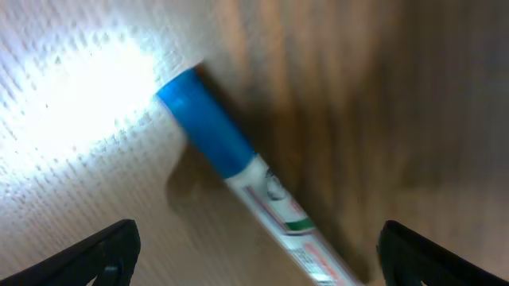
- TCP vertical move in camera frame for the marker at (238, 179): Up
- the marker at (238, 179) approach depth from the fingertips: 0.01 m
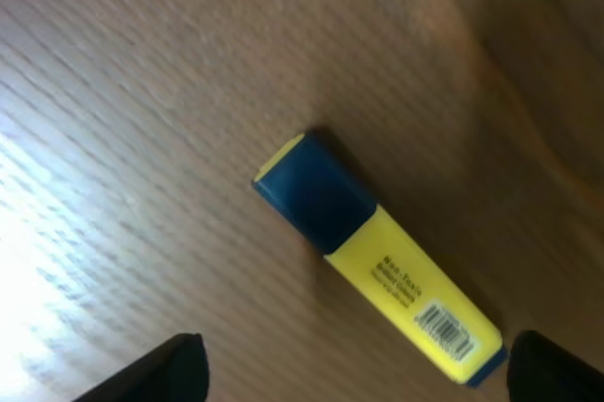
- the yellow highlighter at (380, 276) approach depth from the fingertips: 0.05 m
